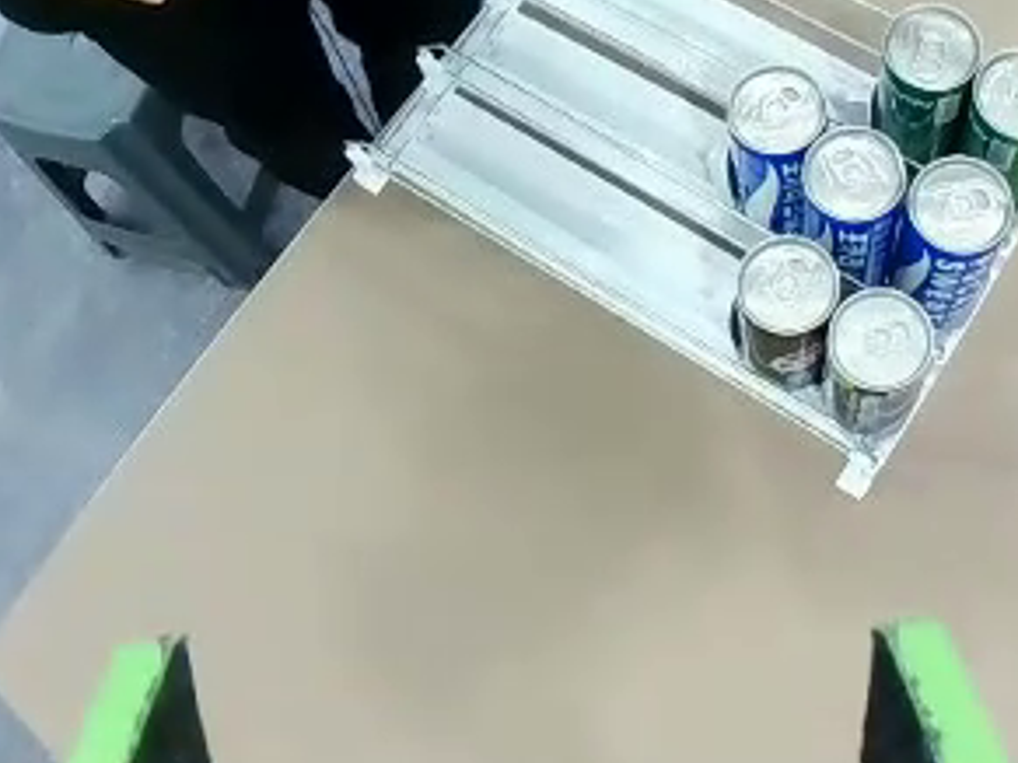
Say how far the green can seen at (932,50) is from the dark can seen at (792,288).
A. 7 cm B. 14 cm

B

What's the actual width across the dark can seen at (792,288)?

5 cm

